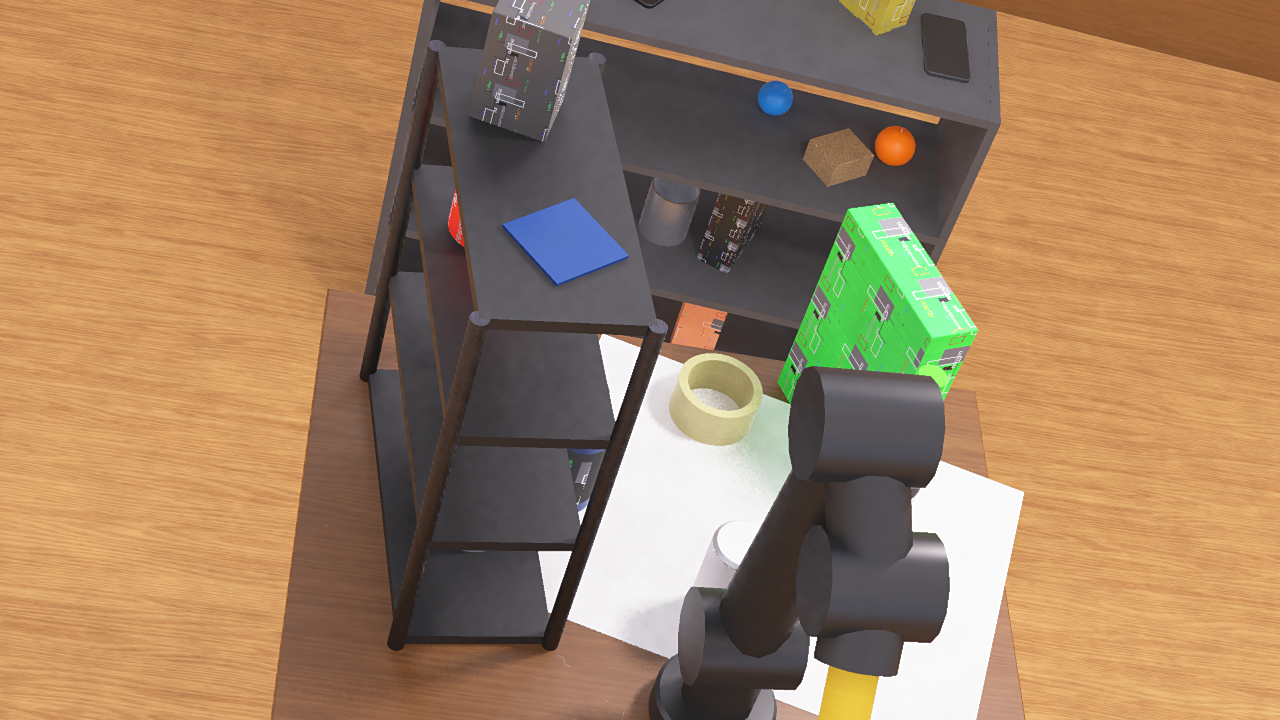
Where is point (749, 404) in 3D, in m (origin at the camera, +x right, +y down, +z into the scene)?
(0.121, 0.049, 2.437)

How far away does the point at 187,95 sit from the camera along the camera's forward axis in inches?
159.82

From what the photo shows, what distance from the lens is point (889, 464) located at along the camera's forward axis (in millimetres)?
1782

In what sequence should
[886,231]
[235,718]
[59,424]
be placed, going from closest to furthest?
[886,231]
[235,718]
[59,424]

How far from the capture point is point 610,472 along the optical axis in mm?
2008

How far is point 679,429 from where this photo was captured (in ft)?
8.05

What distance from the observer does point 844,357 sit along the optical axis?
239.6 cm

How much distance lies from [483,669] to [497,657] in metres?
0.02

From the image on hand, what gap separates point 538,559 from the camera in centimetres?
226.5

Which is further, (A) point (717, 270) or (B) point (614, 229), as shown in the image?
(A) point (717, 270)

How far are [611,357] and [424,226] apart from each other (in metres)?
0.44

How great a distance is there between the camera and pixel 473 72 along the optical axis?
2.06 meters

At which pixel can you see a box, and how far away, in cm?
[527,64], 195.8 cm

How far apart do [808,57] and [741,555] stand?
1309 millimetres

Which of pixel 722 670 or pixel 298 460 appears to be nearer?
pixel 722 670

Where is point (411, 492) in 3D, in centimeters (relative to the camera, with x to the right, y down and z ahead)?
(-23.7, 13.8, 228.6)

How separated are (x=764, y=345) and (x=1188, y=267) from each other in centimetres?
99.8

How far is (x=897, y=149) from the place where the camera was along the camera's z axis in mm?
3535
